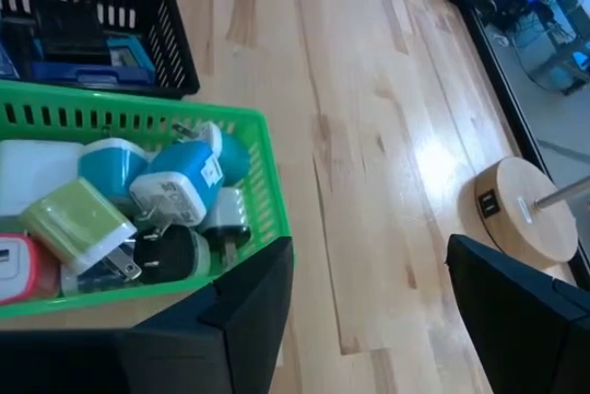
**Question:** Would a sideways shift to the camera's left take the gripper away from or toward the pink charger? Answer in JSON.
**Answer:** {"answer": "toward"}

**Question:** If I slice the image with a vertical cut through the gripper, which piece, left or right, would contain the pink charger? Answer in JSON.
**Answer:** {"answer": "left"}

